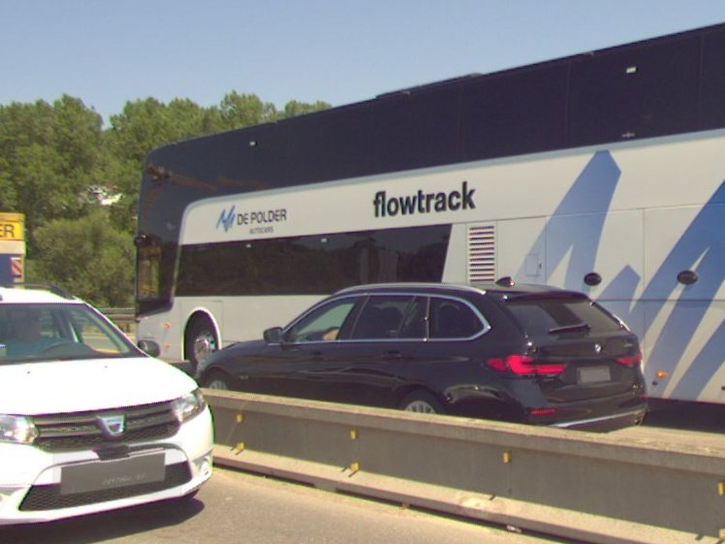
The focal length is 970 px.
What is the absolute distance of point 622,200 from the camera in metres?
9.68

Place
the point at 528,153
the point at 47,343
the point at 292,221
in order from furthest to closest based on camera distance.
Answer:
1. the point at 292,221
2. the point at 528,153
3. the point at 47,343

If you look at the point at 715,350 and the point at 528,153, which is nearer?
the point at 715,350

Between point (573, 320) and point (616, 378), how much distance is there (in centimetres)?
54

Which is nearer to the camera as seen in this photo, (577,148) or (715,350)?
(715,350)

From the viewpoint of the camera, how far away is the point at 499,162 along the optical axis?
11015mm

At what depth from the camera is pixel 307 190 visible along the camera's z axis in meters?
14.0

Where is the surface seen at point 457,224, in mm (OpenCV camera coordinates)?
(1158, -559, 11561)

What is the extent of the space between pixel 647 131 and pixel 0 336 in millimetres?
6389

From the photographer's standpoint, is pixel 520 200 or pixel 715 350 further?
pixel 520 200

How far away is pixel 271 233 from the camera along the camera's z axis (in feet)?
48.2

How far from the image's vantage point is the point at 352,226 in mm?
13211

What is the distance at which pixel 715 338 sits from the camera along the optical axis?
345 inches

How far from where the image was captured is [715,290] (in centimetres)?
877

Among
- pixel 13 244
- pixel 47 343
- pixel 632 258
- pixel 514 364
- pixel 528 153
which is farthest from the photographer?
pixel 13 244

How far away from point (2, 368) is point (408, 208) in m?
5.81

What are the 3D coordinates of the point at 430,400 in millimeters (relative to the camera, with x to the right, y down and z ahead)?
(526, 932, 7280)

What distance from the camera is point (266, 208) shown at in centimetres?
1484

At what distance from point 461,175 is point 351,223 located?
2.17 meters

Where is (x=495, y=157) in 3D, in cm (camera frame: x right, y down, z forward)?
(155, -129, 1107)

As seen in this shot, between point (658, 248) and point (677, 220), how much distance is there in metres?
0.36

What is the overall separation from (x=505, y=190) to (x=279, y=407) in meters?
4.47

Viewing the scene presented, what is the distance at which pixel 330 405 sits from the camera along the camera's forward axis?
289 inches
